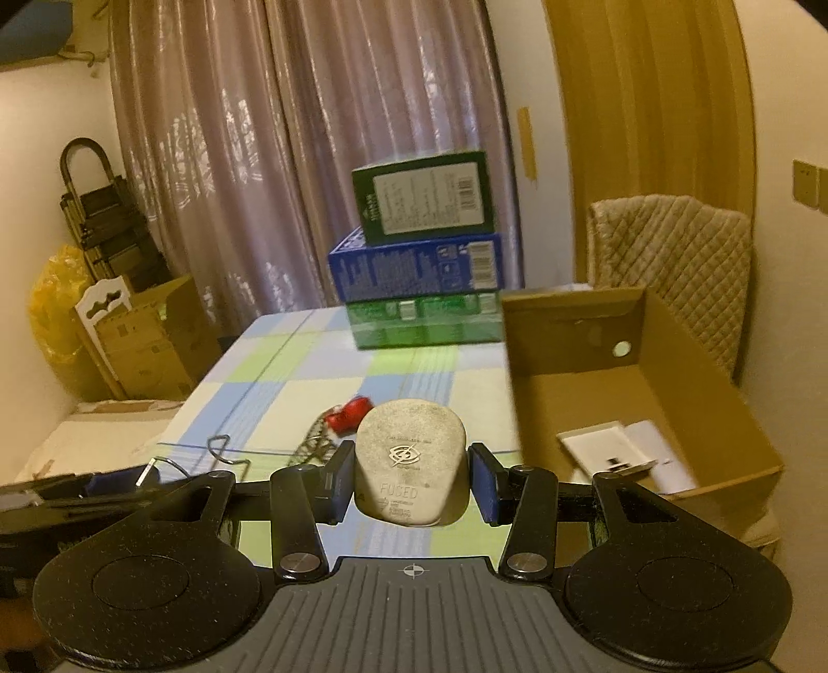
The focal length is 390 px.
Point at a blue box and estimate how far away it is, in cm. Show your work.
Location: (453, 265)
Opposite edges: (329, 267), (501, 253)
Apparent span = √((501 − 329)² + (267 − 253)²) = 173 px
True span ≈ 27.8 cm
Depth = focal length × true span ÷ apparent span = 390 × 27.8 ÷ 173 = 62.7 cm
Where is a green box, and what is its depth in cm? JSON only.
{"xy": [438, 319], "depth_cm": 64.2}
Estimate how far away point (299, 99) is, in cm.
126.7
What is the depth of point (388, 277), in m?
0.617
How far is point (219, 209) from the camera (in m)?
1.591
